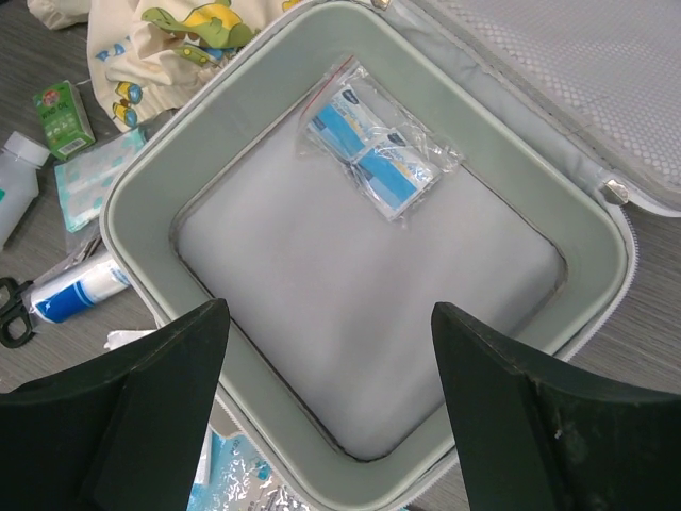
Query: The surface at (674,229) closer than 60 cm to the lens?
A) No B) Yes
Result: B)
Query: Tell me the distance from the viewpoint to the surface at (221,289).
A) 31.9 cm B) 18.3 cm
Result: A)
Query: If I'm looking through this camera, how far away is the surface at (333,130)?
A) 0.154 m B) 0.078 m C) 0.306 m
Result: C)
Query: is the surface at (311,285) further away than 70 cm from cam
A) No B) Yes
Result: A)
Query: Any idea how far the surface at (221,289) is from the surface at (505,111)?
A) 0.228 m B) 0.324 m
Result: A)
